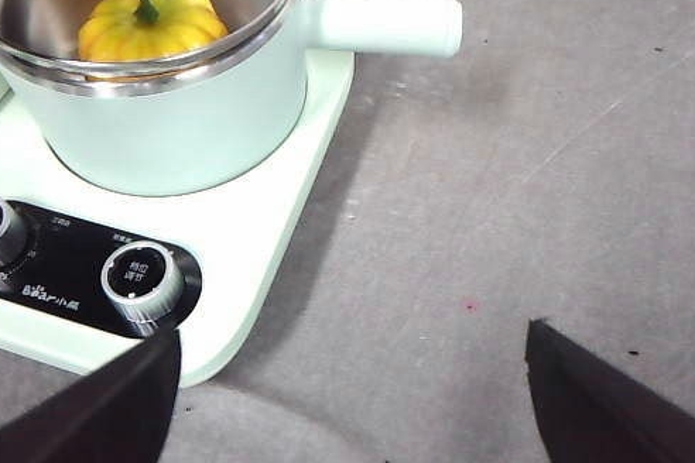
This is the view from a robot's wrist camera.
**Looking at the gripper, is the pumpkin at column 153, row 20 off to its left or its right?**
Left

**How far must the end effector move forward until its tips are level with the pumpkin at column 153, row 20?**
About 0.243 meters

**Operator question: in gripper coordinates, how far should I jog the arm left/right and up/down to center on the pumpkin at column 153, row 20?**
Left 0.105 meters / up 0.034 meters

